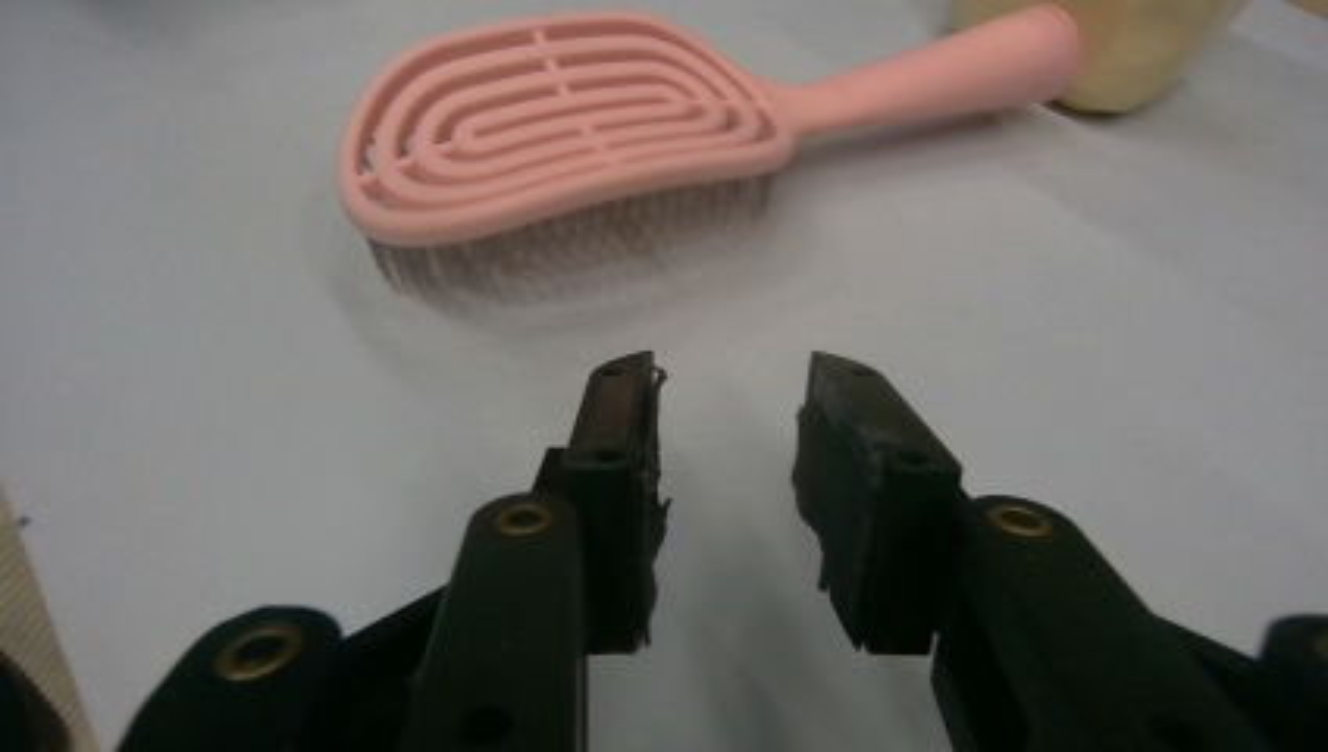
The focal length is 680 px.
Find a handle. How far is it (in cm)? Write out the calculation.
Position in the image: (1003, 67)
Endpoints: (918, 47), (939, 116)
Size in the image = √((939 - 918)² + (116 - 47)²) = 72 px
Actual size ≈ 2.1 cm
Depth = focal length × actual size / size in the image = 680 × 2.1 / 72 = 19.8 cm
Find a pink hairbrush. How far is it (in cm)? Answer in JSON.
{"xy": [546, 117], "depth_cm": 17.1}
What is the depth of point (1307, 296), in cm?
20.1
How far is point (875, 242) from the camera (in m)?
0.200
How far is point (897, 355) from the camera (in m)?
0.175
